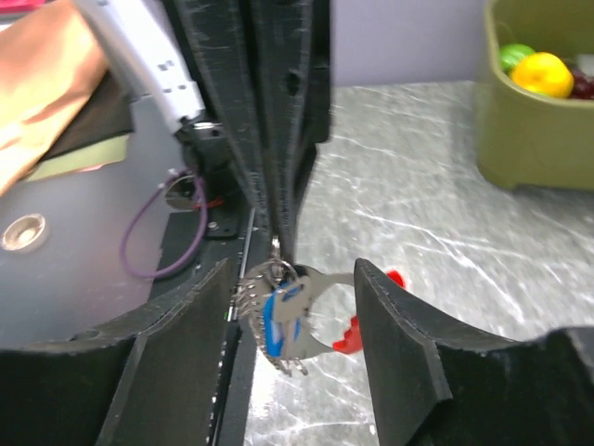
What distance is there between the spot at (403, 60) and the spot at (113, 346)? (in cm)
It comes to 75.2 cm.
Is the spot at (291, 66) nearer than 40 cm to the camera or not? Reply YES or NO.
YES
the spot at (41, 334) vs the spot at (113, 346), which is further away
The spot at (41, 334) is farther.
